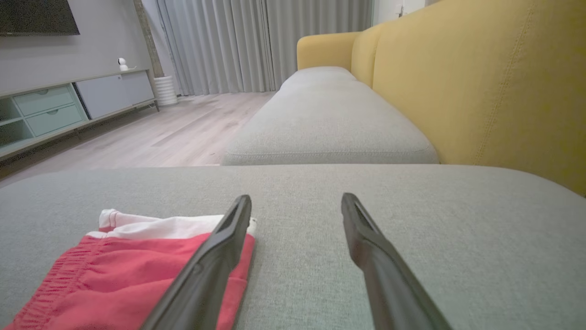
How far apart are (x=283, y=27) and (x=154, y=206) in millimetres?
3585

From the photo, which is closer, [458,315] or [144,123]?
[458,315]

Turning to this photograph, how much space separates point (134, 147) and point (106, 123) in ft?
4.071

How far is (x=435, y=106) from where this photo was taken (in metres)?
0.603

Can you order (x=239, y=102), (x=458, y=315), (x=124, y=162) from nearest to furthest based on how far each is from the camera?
(x=458, y=315) < (x=124, y=162) < (x=239, y=102)

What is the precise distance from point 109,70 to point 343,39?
8.474ft

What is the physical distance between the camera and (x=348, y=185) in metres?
0.315

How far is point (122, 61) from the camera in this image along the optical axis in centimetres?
237.0

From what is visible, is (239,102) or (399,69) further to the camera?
(239,102)

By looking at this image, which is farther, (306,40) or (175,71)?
(175,71)

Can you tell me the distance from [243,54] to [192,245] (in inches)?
148.55

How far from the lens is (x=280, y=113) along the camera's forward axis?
742 millimetres

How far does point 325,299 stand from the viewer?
17.2cm

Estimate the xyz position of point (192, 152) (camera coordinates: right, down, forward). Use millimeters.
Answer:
(-677, -207, 1510)

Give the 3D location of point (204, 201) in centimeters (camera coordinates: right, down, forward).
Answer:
(-11.6, 2.4, 29.6)

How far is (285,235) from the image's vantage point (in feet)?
0.757

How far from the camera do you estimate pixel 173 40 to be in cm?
334.1

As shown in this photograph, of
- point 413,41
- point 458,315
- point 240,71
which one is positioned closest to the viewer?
point 458,315

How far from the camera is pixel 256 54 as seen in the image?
3.323m

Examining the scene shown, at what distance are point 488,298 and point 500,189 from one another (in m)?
0.204

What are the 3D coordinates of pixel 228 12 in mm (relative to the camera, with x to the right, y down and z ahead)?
(-911, -2383, 3090)

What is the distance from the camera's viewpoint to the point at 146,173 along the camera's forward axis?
0.406m

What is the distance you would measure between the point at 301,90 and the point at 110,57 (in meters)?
2.647
